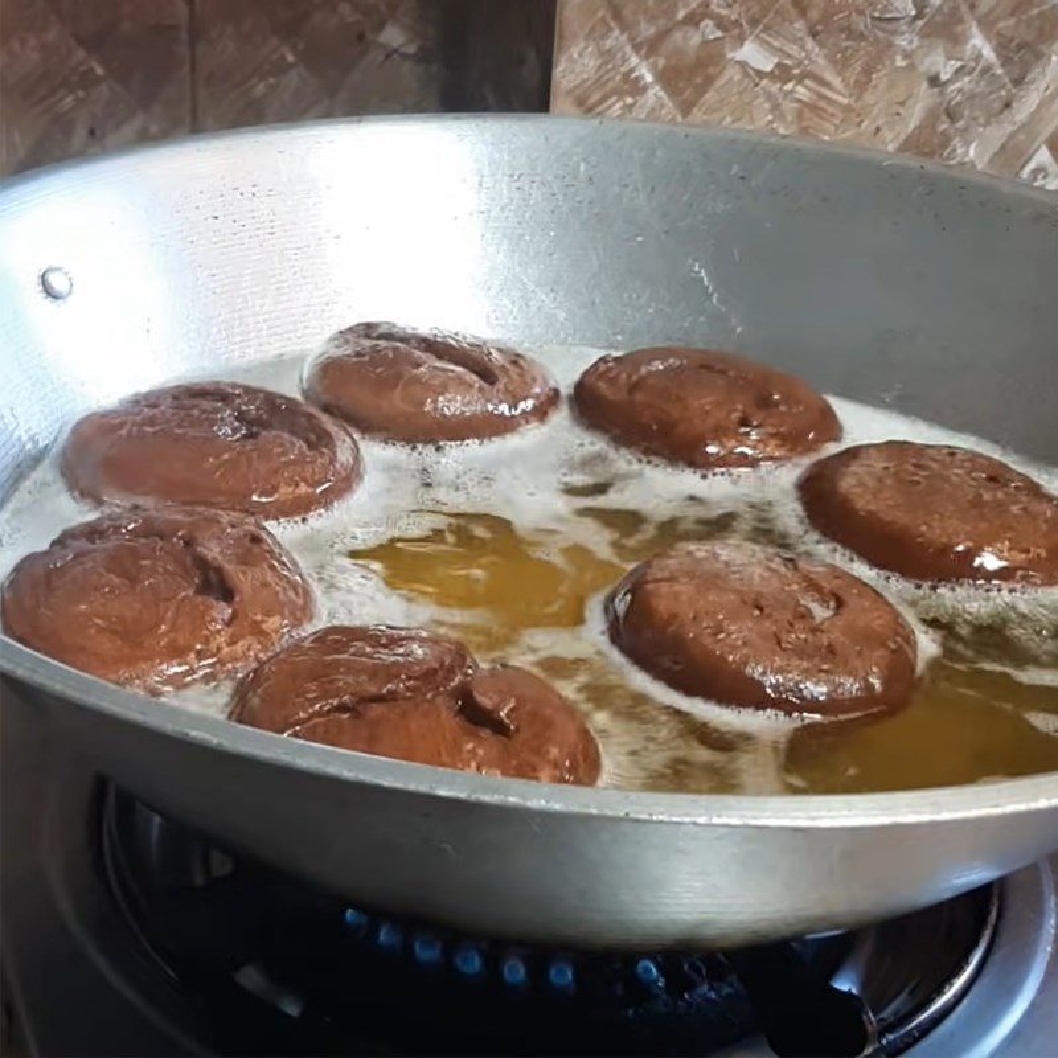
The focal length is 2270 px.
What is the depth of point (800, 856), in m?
0.47
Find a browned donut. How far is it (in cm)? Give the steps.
Pixel: (419, 705)
Endpoints: (250, 673), (597, 745)
Apparent span = sqrt((597 - 250)^2 + (745 - 673)^2) = 354 px
Physical span: about 9.0 cm
Distance = focal length * physical span / apparent span = 2270 * 9.0 / 354 = 57.7 cm
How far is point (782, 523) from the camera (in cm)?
73.9
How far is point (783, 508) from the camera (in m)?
0.75
